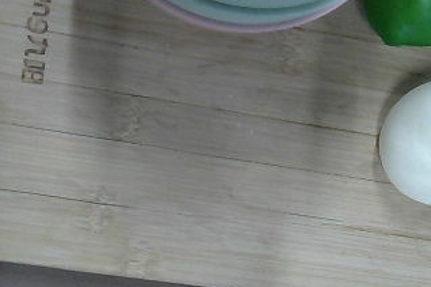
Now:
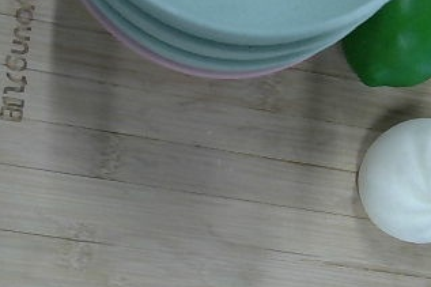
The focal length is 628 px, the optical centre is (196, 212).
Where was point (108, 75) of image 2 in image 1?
[128, 37]
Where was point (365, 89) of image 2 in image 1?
[385, 50]
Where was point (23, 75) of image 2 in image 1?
[44, 37]
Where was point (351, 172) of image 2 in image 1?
[372, 135]
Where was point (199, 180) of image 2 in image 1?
[219, 143]
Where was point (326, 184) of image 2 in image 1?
[347, 147]
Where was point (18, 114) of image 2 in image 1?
[39, 77]
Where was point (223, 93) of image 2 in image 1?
[243, 55]
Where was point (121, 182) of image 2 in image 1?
[141, 145]
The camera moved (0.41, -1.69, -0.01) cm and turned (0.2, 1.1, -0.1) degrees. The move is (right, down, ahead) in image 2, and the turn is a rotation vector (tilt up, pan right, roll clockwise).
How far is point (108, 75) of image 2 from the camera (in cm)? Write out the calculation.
In image 1: (128, 37)
Lens distortion: small
Corrected for the turn = (128, 37) rotated by (-0.2, -1.1, 0.1) degrees = (116, 39)
Shift in y = 39 - 75 = -36 px
Pixels from centre = 39 - 212 = -173 px
Depth = (focal length × move down - pixels from centre × move ahead) / shift = (628 × (-1.69) - (-173) × (-0.01)) / (-36) = (-1061.32 - 1.73) / (-36) = -1063.05 / (-36) = 29.5 cm
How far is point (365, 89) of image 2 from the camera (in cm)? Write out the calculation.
In image 1: (385, 50)
Lens distortion: small
Corrected for the turn = (385, 50) rotated by (-0.2, -1.1, 0.1) degrees = (372, 54)
Shift in y = 54 - 89 = -35 px
Pixels from centre = 54 - 212 = -158 px
Depth = (focal length × move down - pixels from centre × move ahead) / shift = (628 × (-1.69) - (-158) × (-0.01)) / (-35) = (-1061.32 - 1.58) / (-35) = -1062.9 / (-35) = 30.4 cm
